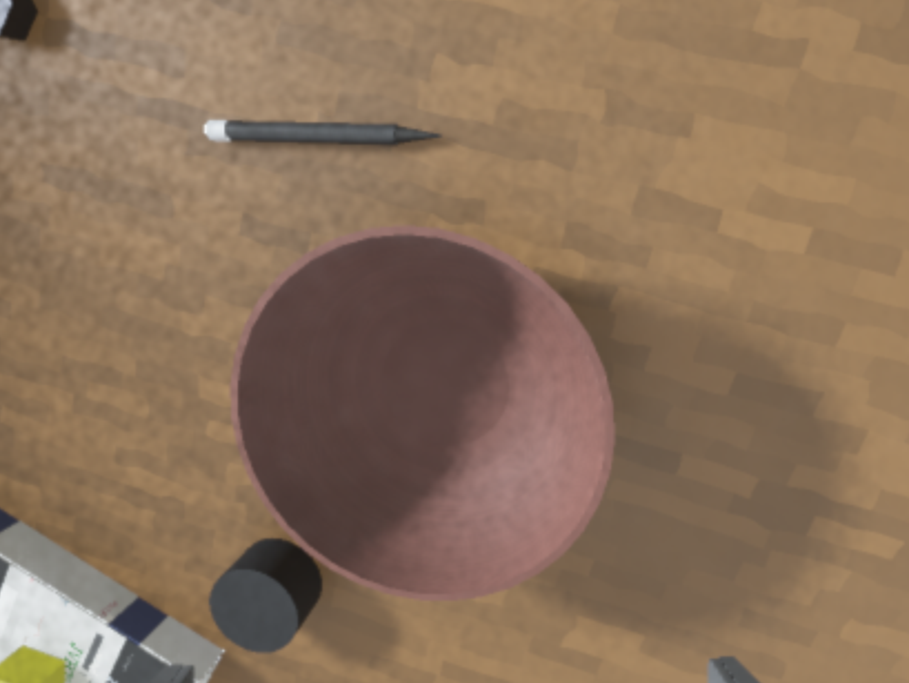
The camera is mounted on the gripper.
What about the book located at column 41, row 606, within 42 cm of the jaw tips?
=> yes
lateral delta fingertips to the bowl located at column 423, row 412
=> left by 1.5 cm
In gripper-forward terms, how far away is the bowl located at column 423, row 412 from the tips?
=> about 17.5 cm
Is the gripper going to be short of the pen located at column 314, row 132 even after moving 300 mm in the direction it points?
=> no
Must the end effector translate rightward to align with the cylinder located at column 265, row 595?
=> no
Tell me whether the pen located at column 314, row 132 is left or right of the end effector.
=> left
